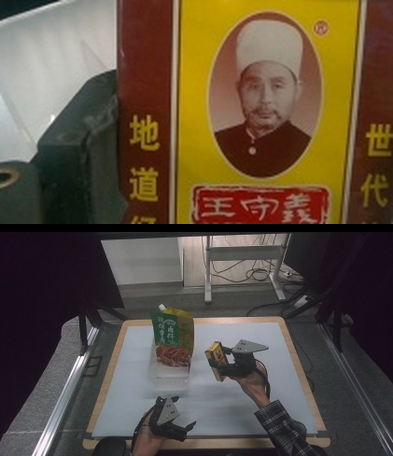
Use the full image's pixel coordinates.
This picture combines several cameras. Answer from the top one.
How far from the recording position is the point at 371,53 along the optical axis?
77 millimetres

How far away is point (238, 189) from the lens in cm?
8.5

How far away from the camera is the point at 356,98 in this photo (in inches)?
3.12

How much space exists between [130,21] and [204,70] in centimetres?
1.7

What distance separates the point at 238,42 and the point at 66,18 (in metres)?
0.253

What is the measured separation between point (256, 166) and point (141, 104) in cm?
2.6

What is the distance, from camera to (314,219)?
86 millimetres

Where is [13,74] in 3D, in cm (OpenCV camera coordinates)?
(-12.7, -2.7, 29.1)

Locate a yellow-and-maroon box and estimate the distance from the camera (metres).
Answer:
(267,131), 0.082 metres

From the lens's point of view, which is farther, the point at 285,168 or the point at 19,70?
the point at 19,70

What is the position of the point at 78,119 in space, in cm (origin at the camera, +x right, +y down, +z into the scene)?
(-2.2, 0.1, 7.7)

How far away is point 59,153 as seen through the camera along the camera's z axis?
70 mm

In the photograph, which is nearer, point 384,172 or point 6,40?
point 384,172

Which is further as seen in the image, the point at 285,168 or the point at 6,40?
the point at 6,40

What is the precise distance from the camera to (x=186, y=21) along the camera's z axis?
7.7 cm

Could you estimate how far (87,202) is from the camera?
72 mm

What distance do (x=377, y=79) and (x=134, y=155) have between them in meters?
0.050

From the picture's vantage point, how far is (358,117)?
3.16 inches
